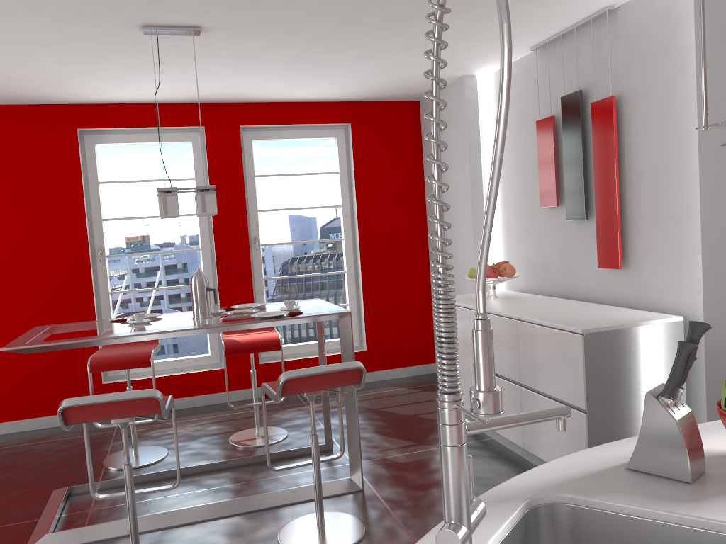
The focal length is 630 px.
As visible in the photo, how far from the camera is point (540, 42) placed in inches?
166

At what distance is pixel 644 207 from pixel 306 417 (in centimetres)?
287

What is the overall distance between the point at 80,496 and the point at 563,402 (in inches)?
110

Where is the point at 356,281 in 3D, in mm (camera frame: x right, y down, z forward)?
(-57, 91, 5956)

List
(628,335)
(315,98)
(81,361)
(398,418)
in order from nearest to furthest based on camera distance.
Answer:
(628,335)
(398,418)
(81,361)
(315,98)

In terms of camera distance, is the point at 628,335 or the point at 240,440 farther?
the point at 240,440

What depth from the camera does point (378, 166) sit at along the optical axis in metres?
5.83

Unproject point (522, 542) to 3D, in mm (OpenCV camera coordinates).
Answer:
(310, 527, 1226)

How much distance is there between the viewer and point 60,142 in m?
5.05

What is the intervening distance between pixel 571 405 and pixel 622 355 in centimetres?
36

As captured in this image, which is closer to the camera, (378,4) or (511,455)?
(378,4)

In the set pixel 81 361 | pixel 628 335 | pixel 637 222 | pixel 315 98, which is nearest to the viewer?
pixel 628 335

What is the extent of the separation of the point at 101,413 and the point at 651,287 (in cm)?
288

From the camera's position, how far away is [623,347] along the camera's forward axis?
3122mm

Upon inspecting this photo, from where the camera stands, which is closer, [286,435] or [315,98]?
[286,435]

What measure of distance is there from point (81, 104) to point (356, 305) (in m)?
2.92

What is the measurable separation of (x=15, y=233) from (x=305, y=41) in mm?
2893

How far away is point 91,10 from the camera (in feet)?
10.2

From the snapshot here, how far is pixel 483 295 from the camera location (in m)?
0.81

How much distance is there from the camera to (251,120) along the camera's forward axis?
5.48 metres

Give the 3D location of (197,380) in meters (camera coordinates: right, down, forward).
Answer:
(-1.43, 0.94, 5.45)

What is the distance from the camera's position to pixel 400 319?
5964mm

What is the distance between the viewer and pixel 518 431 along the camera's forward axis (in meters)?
3.71
